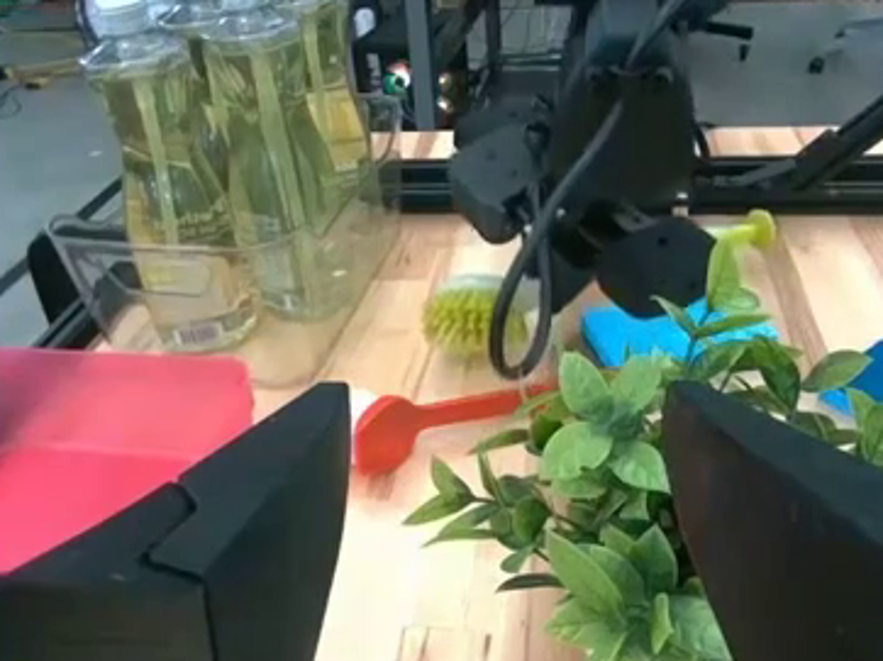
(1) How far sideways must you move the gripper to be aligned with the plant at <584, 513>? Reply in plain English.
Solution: The left/right displacement of the plant at <584, 513> relative to the tool tip is 31 mm to the right.
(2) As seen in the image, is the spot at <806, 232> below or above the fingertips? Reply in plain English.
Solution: In the image, the spot at <806, 232> is above the fingertips.
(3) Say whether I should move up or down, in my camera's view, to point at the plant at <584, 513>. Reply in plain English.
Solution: In this camera frame, the fingers aim at the plant at <584, 513> once they move down.
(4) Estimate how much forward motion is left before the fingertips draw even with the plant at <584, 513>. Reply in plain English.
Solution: Looking down the gripper's axis, the fingertips are behind the plant at <584, 513> by 93 mm.
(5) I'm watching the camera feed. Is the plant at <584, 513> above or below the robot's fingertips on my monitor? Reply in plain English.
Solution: In the image, the plant at <584, 513> is below the robot's fingertips.
